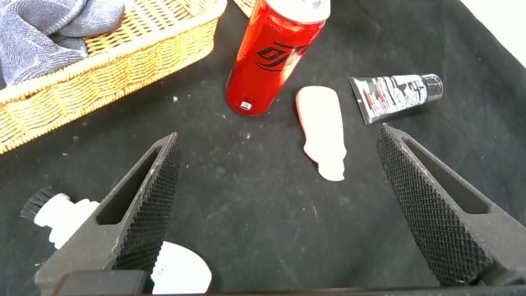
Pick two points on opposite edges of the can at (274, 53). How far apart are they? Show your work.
Real span ~ 5.3 cm
Opposite edges: (241, 41), (298, 62)
Span in the image = sqrt((298 - 241)**2 + (62 - 41)**2) = 61 px
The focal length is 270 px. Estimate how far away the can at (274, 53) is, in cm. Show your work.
Depth = focal length * real span / span in the image = 270 * 5.3 / 61 = 23.5 cm
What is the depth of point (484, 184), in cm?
39.9
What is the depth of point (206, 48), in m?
0.314
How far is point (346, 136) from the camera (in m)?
0.346
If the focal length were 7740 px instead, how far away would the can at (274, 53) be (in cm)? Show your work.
Depth = focal length * real span / span in the image = 7740 * 5.3 / 61 = 672.5 cm
